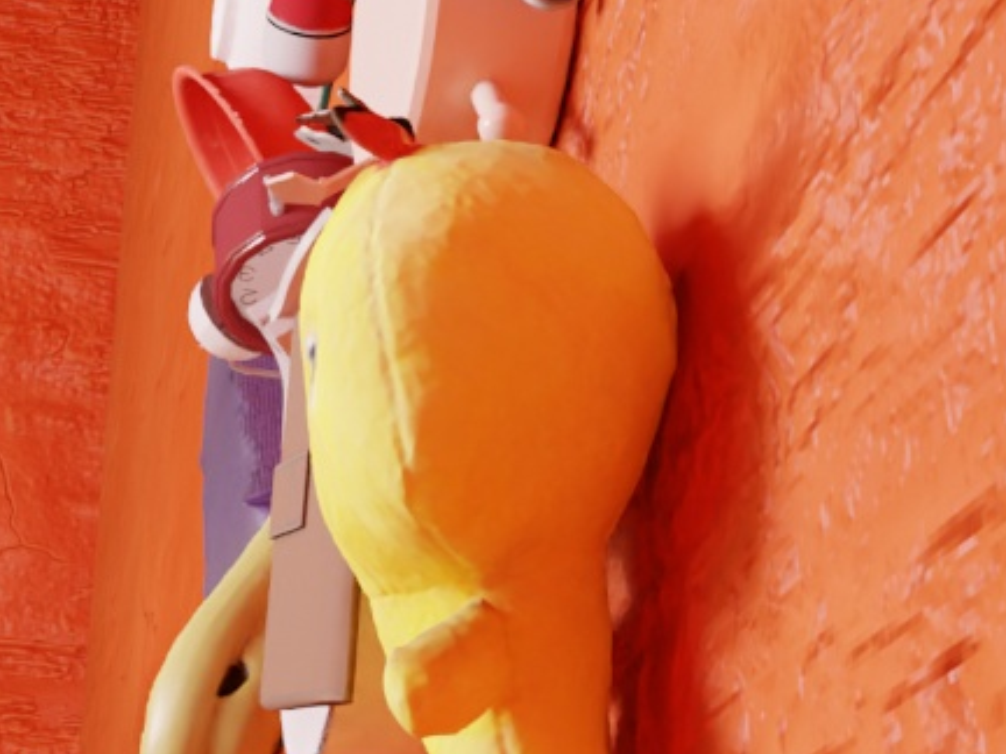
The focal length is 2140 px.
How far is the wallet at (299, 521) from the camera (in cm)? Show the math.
Edges: (296, 321), (278, 709)
Real span ≈ 11.2 cm
Span in the image = √((296 − 278)² + (709 − 321)²) = 388 px
Distance = focal length × real span ÷ span in the image = 2140 × 11.2 ÷ 388 = 61.8 cm
